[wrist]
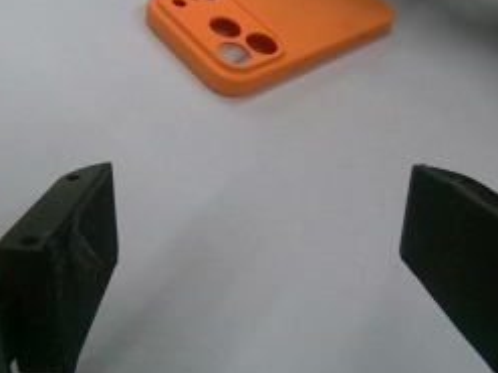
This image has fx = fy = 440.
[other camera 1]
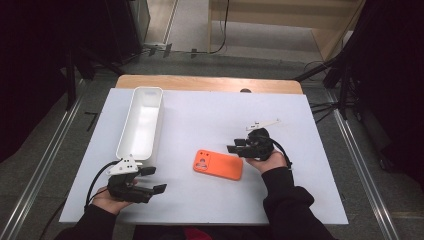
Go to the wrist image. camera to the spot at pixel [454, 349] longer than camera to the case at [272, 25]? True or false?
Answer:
false
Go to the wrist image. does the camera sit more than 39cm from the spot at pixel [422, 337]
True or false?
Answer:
false
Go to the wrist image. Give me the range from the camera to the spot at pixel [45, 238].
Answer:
6.5cm
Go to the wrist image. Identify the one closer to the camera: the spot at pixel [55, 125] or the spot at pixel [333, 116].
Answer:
the spot at pixel [55, 125]
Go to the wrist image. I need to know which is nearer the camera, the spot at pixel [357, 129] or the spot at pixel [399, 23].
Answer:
the spot at pixel [357, 129]
